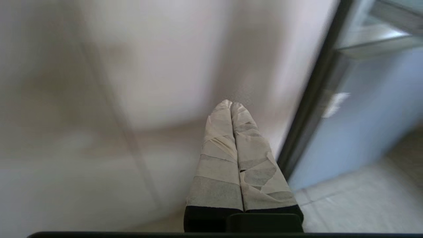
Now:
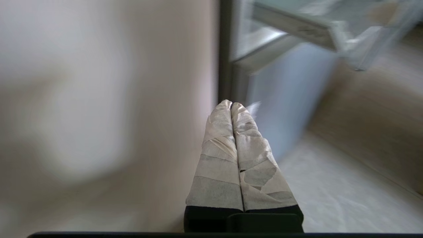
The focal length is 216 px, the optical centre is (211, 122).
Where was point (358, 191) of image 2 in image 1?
[360, 186]
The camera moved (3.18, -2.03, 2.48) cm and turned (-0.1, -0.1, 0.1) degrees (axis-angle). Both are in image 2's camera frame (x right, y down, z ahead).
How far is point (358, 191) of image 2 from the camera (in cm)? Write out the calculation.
Same point in image 1: (360, 186)
Lens distortion: small
Corrected for the turn = (360, 186) rotated by (0.1, 0.1, -0.1) degrees = (361, 185)
Disparity in y = 185 − 191 = -6 px, too small to triangulate
Estimated depth ≈ 107.9 cm
